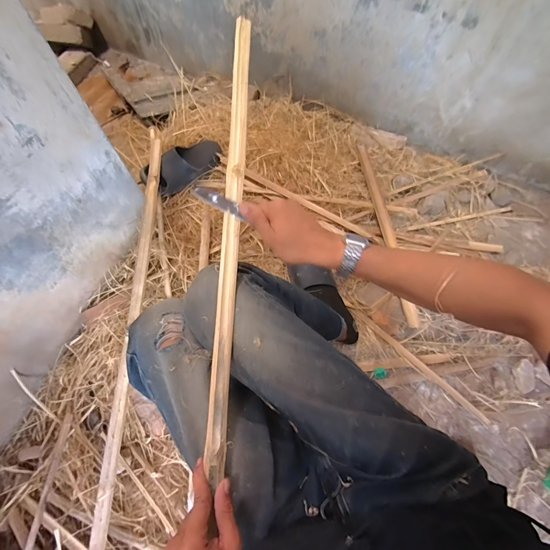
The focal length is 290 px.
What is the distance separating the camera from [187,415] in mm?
398

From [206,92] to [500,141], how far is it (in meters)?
1.125

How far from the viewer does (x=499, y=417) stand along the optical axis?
0.761 m

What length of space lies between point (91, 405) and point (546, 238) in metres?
1.478

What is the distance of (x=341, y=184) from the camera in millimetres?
1025

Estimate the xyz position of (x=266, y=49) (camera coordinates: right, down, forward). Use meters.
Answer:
(-0.031, -0.819, 1.064)

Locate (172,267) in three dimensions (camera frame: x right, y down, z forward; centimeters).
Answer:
(-30.3, -2.3, 86.5)

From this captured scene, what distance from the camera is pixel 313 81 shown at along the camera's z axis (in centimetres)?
109.5

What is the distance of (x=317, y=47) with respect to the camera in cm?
99.3

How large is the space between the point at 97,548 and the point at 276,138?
120.1 centimetres

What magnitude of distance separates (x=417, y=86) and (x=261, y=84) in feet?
1.920

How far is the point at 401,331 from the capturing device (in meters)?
0.847

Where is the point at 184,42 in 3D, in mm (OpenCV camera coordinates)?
(-364, -939, 1181)

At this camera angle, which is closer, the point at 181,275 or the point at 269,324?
the point at 269,324

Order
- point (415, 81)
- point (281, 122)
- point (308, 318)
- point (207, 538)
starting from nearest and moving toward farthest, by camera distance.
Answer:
point (207, 538) < point (308, 318) < point (415, 81) < point (281, 122)

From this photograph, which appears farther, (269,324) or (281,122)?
(281,122)

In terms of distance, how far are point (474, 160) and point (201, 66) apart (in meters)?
1.149

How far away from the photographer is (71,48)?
1274 mm

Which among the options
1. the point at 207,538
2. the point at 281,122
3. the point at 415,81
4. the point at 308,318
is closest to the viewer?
the point at 207,538

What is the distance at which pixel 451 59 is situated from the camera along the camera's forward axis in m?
0.855

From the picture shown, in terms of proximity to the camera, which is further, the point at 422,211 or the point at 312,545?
the point at 422,211

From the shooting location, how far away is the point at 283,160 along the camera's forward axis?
101.7 centimetres

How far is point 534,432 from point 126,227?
4.064 ft
